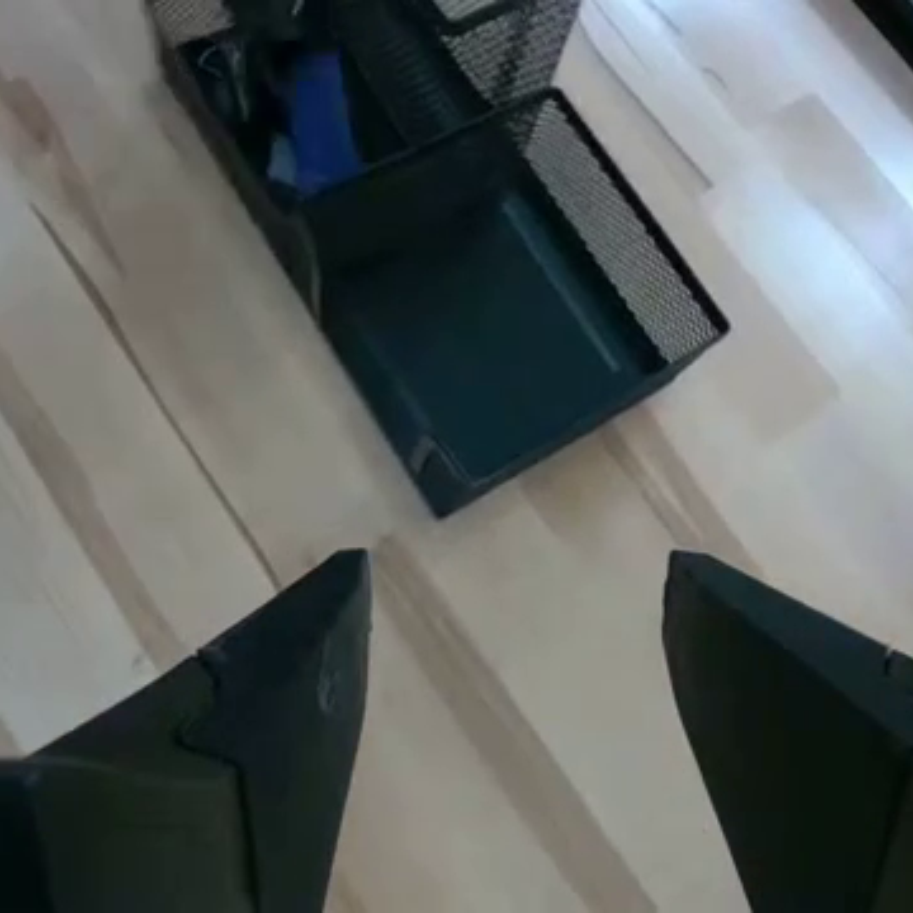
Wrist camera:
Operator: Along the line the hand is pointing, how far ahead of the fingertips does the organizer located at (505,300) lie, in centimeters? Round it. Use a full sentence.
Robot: In the gripper's forward direction, the gap from the tips to the organizer located at (505,300) measures 21cm.
